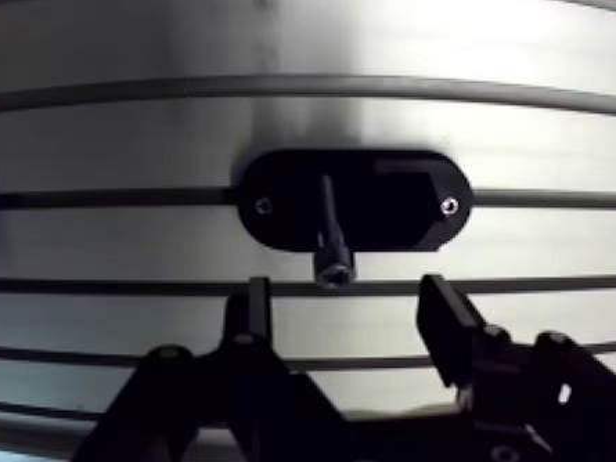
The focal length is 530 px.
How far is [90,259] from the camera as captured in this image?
0.807 ft

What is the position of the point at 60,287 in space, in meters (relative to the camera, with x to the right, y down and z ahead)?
(-0.130, 0.029, 0.258)

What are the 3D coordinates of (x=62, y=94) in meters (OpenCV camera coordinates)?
(-0.108, -0.062, 0.213)

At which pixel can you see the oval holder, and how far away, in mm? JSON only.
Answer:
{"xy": [403, 212], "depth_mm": 231}

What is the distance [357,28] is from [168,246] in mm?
132

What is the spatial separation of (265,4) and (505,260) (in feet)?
0.55

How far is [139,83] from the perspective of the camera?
214 millimetres

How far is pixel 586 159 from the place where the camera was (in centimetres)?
23.4

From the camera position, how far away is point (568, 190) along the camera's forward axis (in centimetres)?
24.1

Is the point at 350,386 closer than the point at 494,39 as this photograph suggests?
No

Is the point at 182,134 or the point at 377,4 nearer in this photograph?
the point at 377,4

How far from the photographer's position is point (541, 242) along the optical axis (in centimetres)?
25.5

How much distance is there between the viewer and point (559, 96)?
225mm

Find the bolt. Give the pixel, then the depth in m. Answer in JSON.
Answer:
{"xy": [330, 237], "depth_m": 0.198}

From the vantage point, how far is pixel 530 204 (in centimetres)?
24.7

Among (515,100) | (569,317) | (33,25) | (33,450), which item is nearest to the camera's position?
(33,25)

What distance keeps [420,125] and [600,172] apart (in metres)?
0.10

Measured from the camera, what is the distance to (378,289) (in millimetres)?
265

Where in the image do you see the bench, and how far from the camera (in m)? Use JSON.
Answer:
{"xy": [583, 143], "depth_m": 0.230}

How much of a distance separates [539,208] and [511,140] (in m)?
0.04
